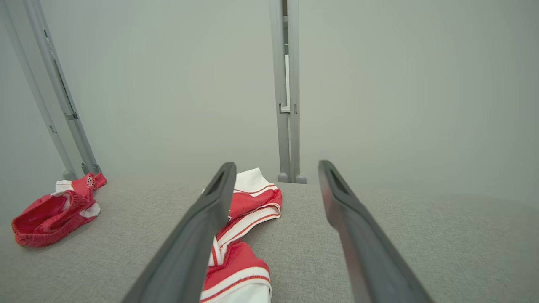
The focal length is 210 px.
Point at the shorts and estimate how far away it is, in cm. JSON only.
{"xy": [51, 214], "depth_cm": 34.6}
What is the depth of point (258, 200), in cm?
36.4
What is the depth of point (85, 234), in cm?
34.8
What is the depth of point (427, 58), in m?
0.556
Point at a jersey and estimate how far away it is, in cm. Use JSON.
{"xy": [252, 202], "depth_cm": 34.7}
